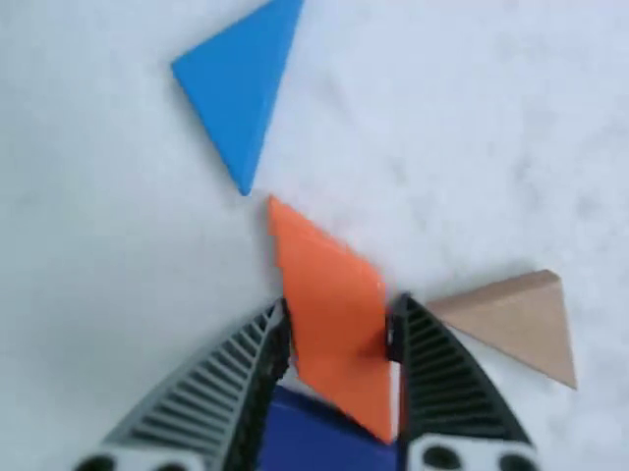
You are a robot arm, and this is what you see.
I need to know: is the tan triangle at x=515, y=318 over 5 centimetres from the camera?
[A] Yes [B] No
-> A
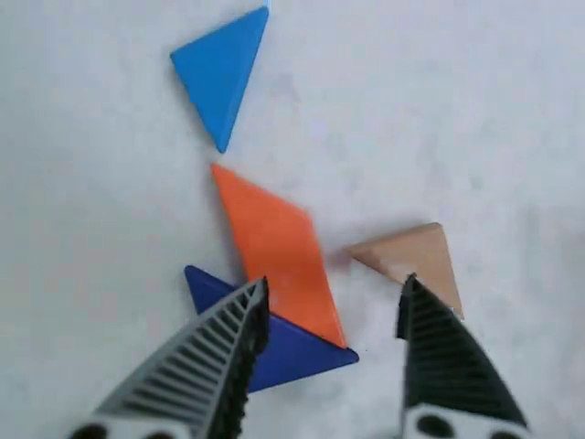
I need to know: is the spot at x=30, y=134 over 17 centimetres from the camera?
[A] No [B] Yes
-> A
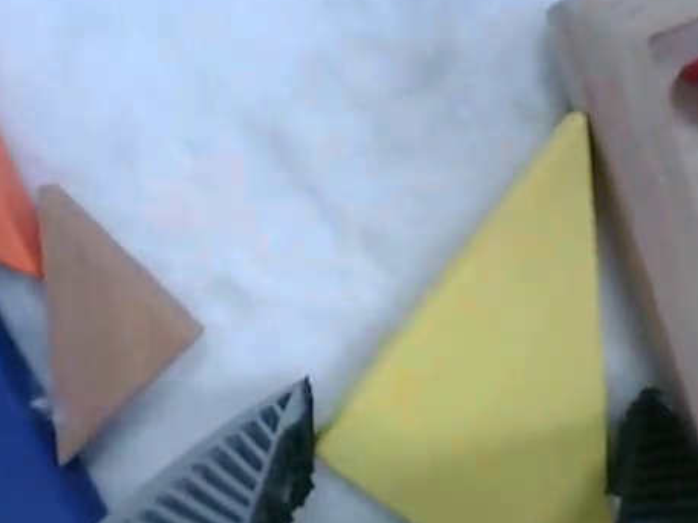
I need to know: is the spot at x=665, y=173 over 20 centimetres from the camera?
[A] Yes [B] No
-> B
